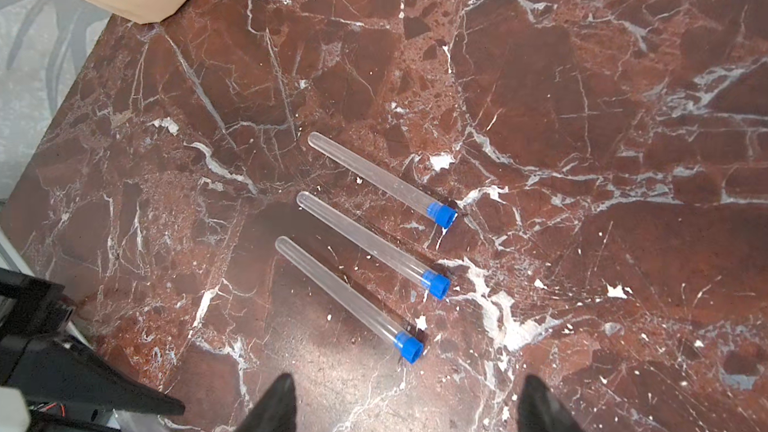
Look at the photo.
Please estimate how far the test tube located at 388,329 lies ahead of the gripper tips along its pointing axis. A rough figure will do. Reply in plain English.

162 millimeters forward.

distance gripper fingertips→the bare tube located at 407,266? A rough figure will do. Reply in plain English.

Estimated at 215 millimeters.

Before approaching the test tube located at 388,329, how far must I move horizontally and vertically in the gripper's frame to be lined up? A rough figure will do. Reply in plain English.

Shift 14 millimeters left and 156 millimeters down.

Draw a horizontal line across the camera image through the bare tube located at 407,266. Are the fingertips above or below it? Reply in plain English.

In the camera image, the fingertips are below the bare tube located at 407,266.

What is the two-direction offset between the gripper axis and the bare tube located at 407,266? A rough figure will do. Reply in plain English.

You'd move 1 millimeter right and 112 millimeters down.

